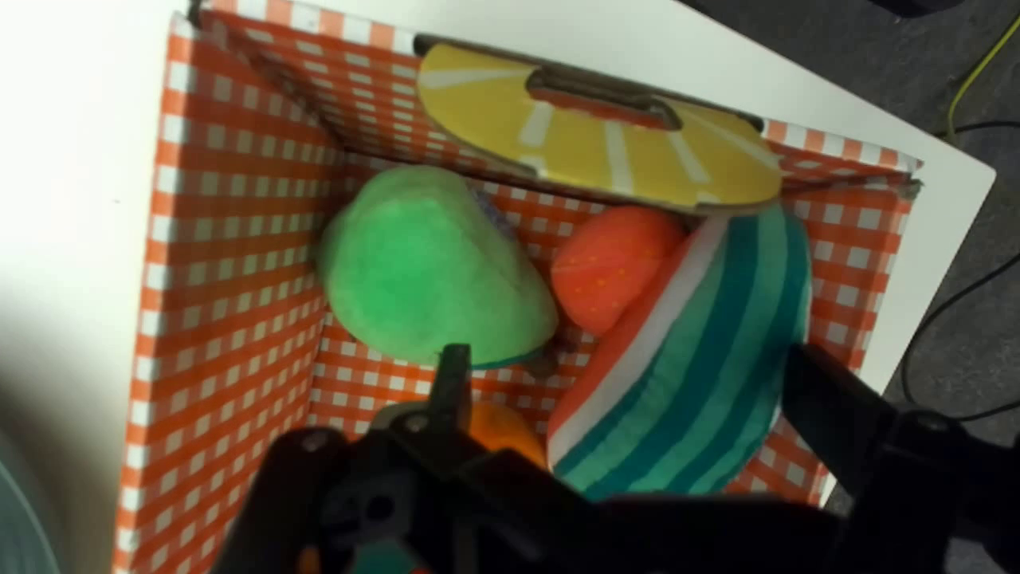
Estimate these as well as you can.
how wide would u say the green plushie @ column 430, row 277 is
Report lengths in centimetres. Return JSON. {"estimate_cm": 7.0}
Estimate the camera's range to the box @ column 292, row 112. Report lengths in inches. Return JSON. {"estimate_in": 6.5}
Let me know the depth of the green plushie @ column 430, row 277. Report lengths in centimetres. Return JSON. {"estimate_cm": 17.0}
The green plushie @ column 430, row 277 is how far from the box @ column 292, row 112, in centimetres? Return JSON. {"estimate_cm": 6.0}
